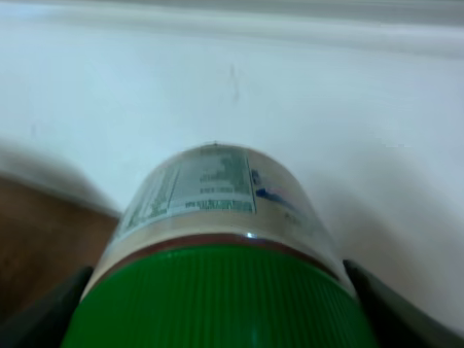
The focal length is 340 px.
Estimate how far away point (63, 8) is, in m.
0.354
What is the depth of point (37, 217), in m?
0.636
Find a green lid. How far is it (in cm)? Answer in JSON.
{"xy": [219, 300], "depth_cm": 5.8}
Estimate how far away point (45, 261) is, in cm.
56.3
